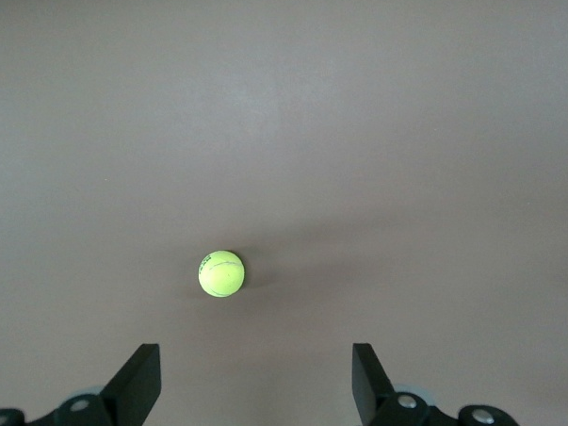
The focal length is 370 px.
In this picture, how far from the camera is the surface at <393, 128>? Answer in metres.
The surface at <393, 128> sits about 0.536 metres away.
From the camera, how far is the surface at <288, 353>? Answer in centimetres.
The depth is 59.4 centimetres.
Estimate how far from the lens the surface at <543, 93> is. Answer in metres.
Looks like 0.534 metres.
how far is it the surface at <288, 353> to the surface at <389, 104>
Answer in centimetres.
~41.9 centimetres
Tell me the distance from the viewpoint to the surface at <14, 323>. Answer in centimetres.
57.1 centimetres, roughly.
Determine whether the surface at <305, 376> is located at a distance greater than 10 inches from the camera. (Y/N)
Y
